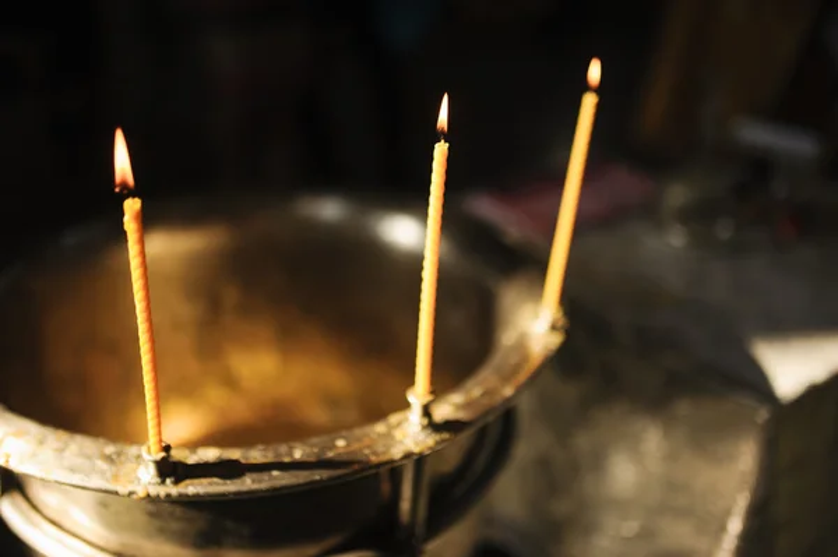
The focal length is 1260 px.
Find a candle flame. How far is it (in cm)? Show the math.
Position in the image: (122, 164)
Opposite edges: (118, 127), (125, 190)
Size in pixels = sqrt((125 - 118)**2 + (190 - 127)**2) = 63 px
Actual size ~ 2.8 cm
Distance = focal length * actual size / size in pixels = 1260 * 2.8 / 63 = 56.0 cm
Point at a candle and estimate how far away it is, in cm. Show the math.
Position in the image: (138, 285)
Opposite edges: (119, 129), (158, 455)
Size in pixels = sqrt((158 - 119)**2 + (455 - 129)**2) = 328 px
Actual size ~ 14.6 cm
Distance = focal length * actual size / size in pixels = 1260 * 14.6 / 328 = 56.1 cm
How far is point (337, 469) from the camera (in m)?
0.639
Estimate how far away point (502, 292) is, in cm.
83.7
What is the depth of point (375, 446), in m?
0.660
